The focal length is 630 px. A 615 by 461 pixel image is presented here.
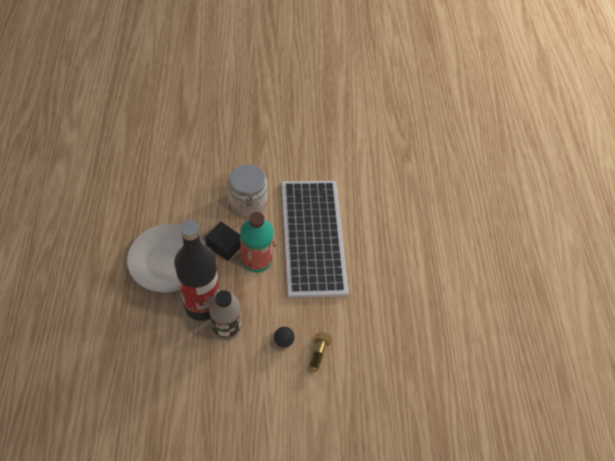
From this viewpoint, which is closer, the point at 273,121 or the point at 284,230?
the point at 284,230

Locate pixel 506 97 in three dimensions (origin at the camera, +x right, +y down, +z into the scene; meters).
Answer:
(0.538, -0.359, 1.712)

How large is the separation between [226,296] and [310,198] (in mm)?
383

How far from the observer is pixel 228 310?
1.200 meters

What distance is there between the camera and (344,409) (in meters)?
1.230

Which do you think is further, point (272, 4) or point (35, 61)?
point (272, 4)

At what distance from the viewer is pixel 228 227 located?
138.5 cm

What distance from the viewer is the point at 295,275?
1.363 m

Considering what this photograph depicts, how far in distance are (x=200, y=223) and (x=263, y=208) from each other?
0.146 m

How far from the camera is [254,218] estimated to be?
1.255m

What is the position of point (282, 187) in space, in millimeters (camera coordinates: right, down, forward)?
(-59, -100, 1486)

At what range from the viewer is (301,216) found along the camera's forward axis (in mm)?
1445

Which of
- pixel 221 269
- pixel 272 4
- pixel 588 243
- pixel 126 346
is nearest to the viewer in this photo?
pixel 126 346

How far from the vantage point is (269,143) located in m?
1.572

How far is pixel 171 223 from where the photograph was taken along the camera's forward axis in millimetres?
1405

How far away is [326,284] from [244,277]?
0.580ft

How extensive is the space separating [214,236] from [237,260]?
0.238 ft

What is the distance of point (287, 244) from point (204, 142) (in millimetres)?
360

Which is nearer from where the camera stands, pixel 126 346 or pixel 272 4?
pixel 126 346

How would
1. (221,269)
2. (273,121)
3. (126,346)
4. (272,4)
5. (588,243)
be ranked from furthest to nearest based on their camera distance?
(272,4) → (273,121) → (588,243) → (221,269) → (126,346)

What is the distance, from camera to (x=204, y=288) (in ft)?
3.914

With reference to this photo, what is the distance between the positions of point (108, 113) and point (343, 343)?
0.828m

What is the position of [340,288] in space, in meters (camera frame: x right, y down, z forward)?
(0.071, 0.124, 1.351)
